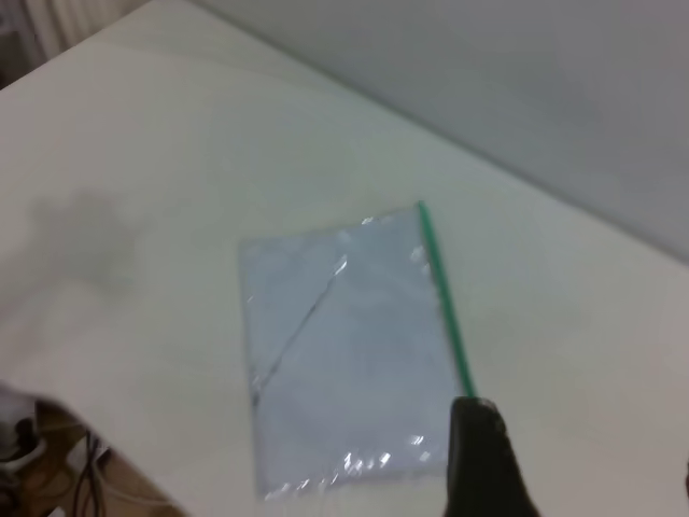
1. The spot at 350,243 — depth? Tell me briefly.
The camera is 79.6 cm from the spot at 350,243.
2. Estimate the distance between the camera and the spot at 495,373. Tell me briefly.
I'd say 69.7 cm.
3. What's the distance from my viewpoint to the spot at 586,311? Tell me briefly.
Depth: 74.2 cm.
